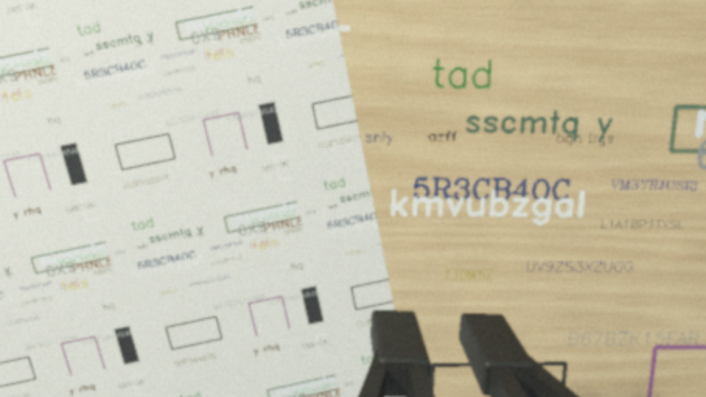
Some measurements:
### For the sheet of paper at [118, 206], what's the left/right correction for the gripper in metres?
0.116 to the left

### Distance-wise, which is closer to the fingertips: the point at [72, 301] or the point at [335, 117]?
point at [335, 117]

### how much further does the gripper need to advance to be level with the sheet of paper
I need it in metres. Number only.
0.112

